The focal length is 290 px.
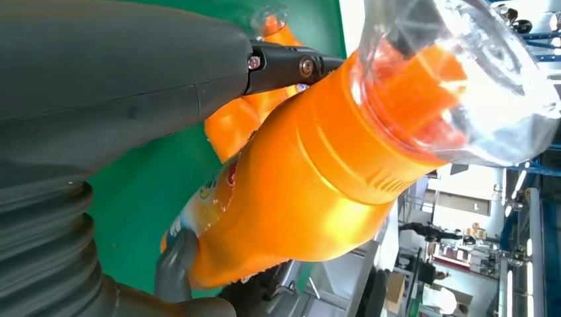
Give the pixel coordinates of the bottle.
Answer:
[311,185]

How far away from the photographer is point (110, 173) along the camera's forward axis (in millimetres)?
307

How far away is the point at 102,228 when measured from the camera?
1.000 ft

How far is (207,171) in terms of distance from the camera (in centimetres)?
43.7

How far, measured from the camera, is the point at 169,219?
1.258ft
